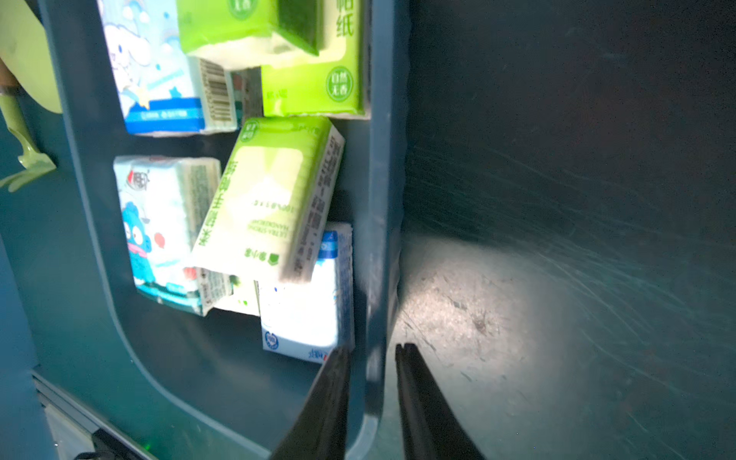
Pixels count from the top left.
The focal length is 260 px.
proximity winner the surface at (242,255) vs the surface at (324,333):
the surface at (242,255)
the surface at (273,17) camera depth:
8.6cm
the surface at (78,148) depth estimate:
12.3cm
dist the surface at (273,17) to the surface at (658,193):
15.4cm
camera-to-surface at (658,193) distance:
9.9cm
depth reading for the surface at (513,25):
10.6cm
